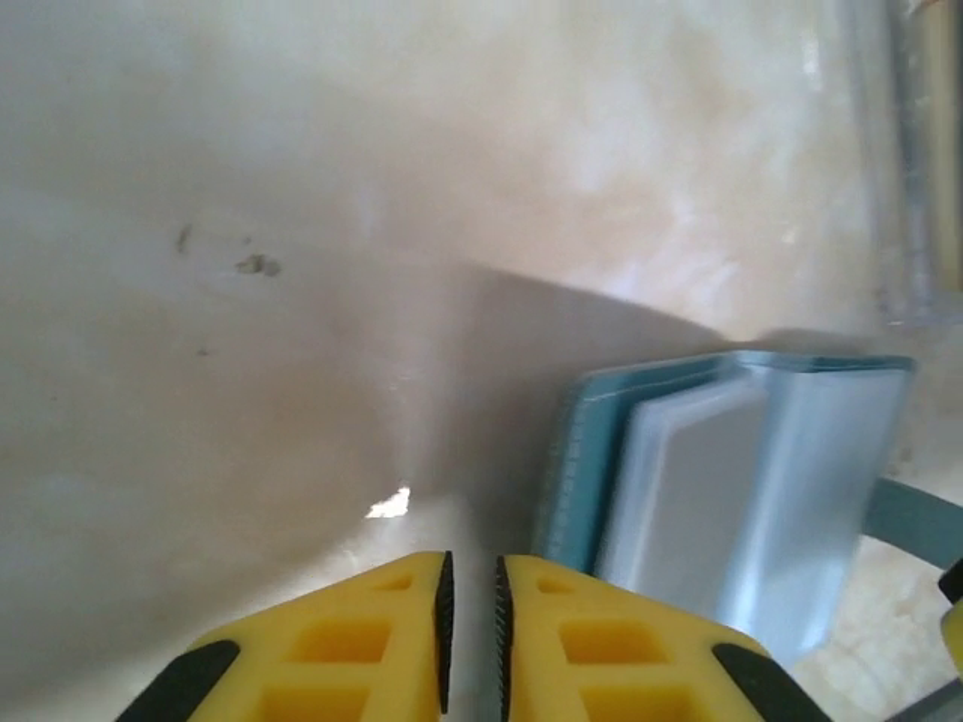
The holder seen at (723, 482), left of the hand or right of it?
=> right
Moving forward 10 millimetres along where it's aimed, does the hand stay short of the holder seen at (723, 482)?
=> yes
